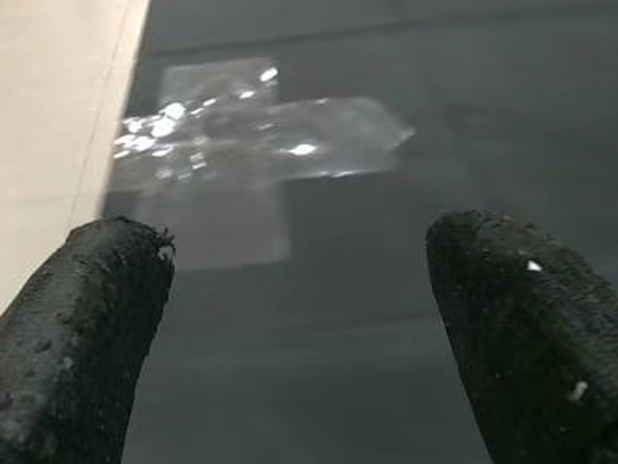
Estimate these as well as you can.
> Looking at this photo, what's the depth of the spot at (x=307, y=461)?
17.7 cm.
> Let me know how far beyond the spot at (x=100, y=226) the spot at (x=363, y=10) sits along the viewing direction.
29.4 cm.
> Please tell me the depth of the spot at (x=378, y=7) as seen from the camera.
38.4 cm.
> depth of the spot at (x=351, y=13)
38.2 cm.
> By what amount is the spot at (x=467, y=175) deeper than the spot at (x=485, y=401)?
17.9 cm.
